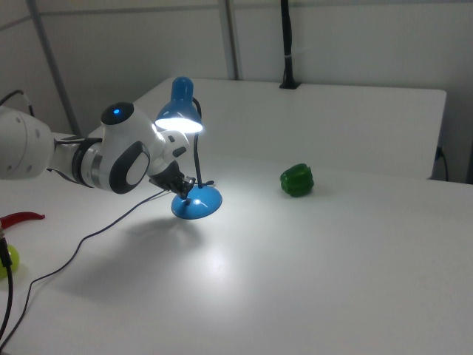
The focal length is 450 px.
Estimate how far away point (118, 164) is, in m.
0.869
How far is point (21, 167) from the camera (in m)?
0.665
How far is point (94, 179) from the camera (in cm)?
88.8
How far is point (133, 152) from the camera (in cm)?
88.7
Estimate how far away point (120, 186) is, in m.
0.884
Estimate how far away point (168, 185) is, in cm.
111.2
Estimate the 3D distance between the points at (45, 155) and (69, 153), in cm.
21.5
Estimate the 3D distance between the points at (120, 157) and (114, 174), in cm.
3.5
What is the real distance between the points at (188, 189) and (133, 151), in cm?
24.8
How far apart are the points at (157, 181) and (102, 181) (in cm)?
18.6
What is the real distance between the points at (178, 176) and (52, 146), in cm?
39.5
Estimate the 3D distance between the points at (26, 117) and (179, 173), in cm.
43.8
